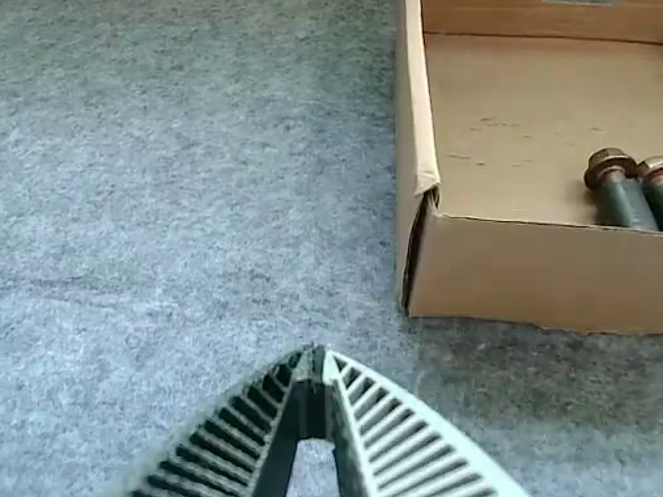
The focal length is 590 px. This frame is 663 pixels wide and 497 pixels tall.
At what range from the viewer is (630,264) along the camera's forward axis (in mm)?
169

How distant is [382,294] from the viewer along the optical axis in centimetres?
21.5

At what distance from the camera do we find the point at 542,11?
0.299m

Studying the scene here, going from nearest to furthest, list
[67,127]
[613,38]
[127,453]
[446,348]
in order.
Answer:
[127,453]
[446,348]
[67,127]
[613,38]

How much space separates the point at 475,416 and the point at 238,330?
0.085 m

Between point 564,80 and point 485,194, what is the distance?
0.089 metres

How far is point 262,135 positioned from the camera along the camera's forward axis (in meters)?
0.270

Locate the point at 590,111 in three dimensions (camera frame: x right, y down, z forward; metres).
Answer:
(0.120, -0.063, 0.275)

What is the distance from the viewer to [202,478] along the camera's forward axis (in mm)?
89

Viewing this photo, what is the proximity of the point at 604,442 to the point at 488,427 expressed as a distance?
3.6 centimetres

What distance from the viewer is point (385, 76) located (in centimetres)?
29.7

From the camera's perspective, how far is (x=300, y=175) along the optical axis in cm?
25.3

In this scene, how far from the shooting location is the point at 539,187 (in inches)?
9.69

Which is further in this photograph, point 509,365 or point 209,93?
point 209,93

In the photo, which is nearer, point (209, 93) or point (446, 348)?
point (446, 348)

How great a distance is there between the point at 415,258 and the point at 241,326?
6.7cm

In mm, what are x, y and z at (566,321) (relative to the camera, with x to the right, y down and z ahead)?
(81, 25, 200)

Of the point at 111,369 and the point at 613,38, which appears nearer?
the point at 111,369

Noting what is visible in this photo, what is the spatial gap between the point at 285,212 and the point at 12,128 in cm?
13.5

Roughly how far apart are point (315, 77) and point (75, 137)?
11.5cm

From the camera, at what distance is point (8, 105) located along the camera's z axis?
0.283 metres

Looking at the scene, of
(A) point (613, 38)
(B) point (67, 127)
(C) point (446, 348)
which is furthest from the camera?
(A) point (613, 38)

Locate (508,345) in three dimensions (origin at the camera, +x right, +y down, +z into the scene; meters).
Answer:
(0.061, 0.034, 0.202)
